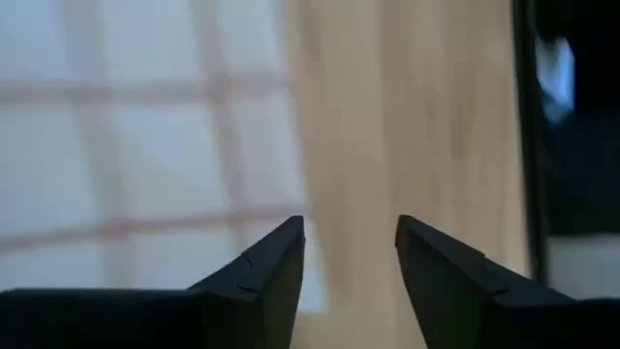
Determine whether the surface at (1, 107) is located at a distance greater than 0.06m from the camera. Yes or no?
Yes
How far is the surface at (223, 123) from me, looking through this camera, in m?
0.165m
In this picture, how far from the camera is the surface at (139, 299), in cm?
3.6cm
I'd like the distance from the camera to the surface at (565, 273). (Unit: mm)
226mm
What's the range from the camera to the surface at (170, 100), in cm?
15.9cm
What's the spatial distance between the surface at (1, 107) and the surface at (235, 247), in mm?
125mm
